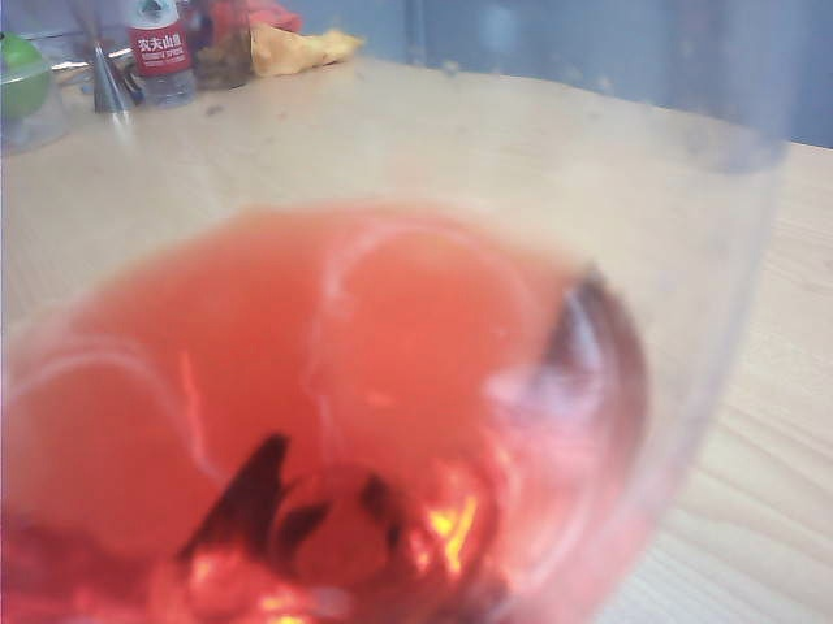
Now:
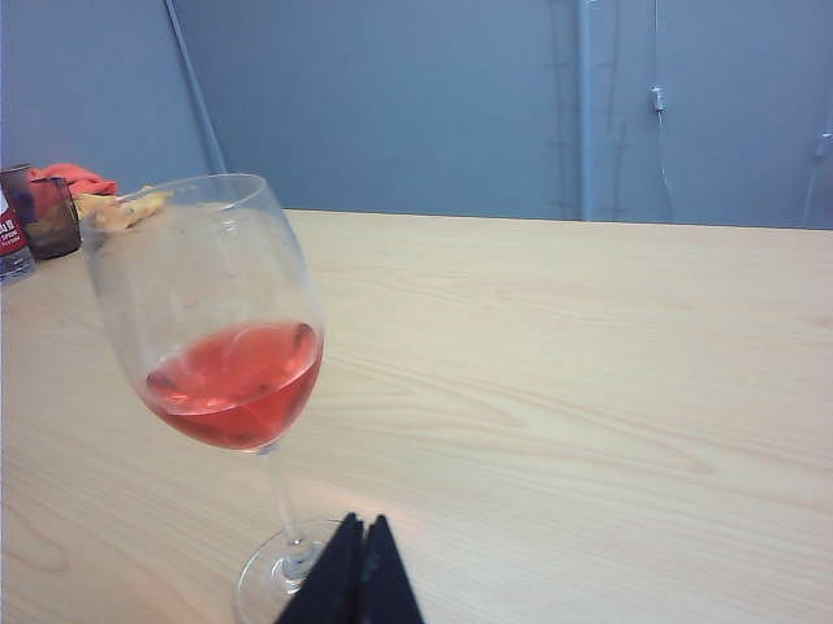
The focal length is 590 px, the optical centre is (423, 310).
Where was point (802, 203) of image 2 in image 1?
out of view
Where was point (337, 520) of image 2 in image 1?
out of view
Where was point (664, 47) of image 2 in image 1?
out of view
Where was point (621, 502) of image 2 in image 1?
out of view
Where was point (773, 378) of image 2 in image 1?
out of view
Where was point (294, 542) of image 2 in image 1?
out of view
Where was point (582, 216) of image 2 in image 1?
out of view
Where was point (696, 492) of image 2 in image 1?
out of view
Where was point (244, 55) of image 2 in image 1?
out of view
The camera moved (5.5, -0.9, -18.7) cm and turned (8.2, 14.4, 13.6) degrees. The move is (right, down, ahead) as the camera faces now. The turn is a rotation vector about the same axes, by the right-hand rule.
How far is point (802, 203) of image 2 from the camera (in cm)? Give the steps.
Same point in image 1: out of view, so can't triangulate
Depth by eye ≈ 161.8 cm
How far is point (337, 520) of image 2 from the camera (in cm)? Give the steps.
Same point in image 1: out of view, so can't triangulate
Depth by eye ≈ 34.2 cm
